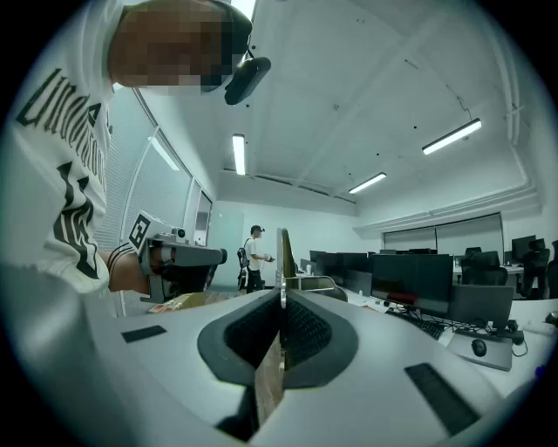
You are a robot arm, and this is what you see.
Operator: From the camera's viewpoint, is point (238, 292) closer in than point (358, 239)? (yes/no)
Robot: yes
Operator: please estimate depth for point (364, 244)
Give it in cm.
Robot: The depth is 450 cm.
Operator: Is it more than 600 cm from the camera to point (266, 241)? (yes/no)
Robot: no
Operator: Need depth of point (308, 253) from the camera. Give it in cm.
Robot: Its depth is about 395 cm.
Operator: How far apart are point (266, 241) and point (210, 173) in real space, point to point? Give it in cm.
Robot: Approximately 236 cm.
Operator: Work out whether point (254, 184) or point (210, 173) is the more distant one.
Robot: Looks like point (254, 184).
